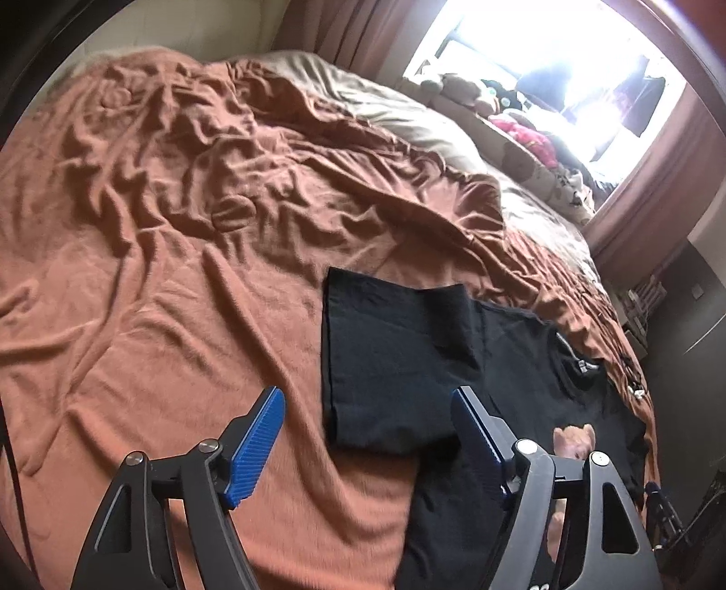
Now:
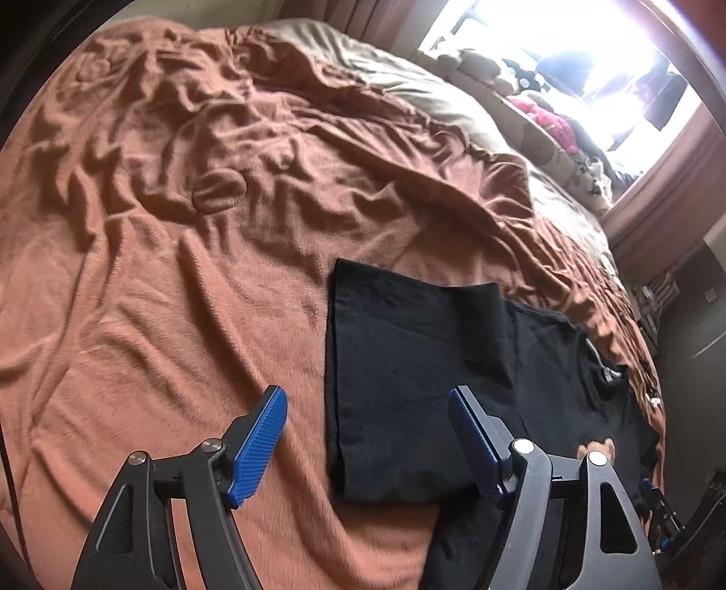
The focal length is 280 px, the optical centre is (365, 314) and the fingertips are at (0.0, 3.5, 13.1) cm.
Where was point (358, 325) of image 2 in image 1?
[347, 317]
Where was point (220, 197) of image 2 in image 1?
[234, 218]
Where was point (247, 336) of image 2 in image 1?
[261, 323]
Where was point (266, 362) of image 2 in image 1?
[276, 341]
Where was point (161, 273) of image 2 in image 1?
[189, 276]
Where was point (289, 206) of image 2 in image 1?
[290, 226]
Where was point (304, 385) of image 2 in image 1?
[305, 359]
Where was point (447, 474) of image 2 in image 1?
[422, 429]
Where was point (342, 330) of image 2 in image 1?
[334, 321]
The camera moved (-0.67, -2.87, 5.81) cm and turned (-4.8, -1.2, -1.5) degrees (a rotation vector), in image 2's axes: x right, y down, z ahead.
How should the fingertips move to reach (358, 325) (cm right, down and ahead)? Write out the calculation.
Same point in image 1: (347, 317)
Lens distortion: small
With the camera's turn undone = (347, 317) rotated by (4.8, 1.2, 1.5) degrees = (353, 293)
Disparity in y = 293 - 325 = -32 px
Pixels from centre = 293 - 314 = -21 px
Depth = (focal length × move down - pixels from centre × move ahead) / disparity = (280 × (-2.87) - (-21) × 5.81) / (-32) = (-803.6 - (-122.01)) / (-32) = -681.59 / (-32) = 21.3 cm
Right of the camera = (x - centre x) × depth / focal length = (358 - 365) × 21.3 / 280 = -0.5 cm
Down from the camera = (y - centre y) × depth / focal length = (325 - 314) × 21.3 / 280 = 0.8 cm
From the fingertips = (right, down, depth) - fingertips = (-0.5, 0.8, 21.3) - (0.0, 3.5, 13.1) = (-0.5, -2.7, 8.2) cm
Is that point where the fingertips would close? no
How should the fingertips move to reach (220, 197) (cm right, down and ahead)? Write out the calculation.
Same point in image 1: (234, 218)
Lens distortion: too large to triangulate
Depth by eye ≈ 21.1 cm
Right of the camera ≈ -13.0 cm
Down from the camera ≈ -10.6 cm
From the fingertips = (right, down, depth) - fingertips = (-13.0, -10.6, 21.1) - (0.0, 3.5, 13.1) = (-13.0, -14.1, 8.0) cm
Is that point where the fingertips would close? no
